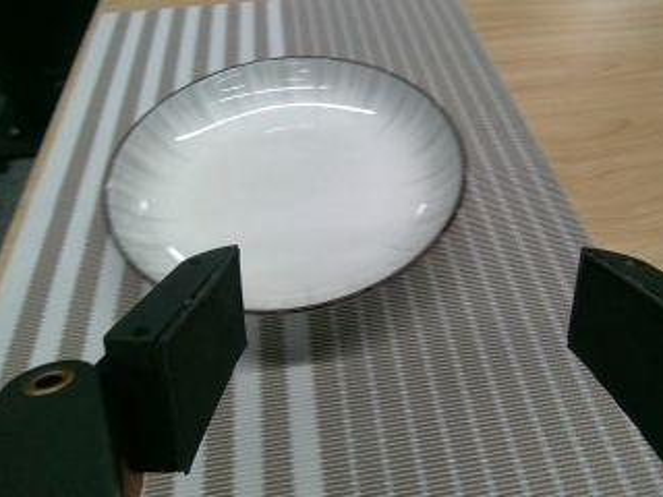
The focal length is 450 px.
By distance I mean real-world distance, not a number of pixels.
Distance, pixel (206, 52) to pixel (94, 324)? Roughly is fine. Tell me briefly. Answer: Roughly 22 centimetres in a straight line.
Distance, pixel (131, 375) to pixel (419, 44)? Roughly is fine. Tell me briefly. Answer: Roughly 34 centimetres in a straight line.
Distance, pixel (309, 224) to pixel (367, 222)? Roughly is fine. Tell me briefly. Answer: Roughly 3 centimetres in a straight line.
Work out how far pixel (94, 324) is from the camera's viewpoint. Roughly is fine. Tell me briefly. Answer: Maybe 22 centimetres.
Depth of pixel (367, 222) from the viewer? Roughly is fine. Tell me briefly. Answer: It's roughly 24 centimetres from the lens.
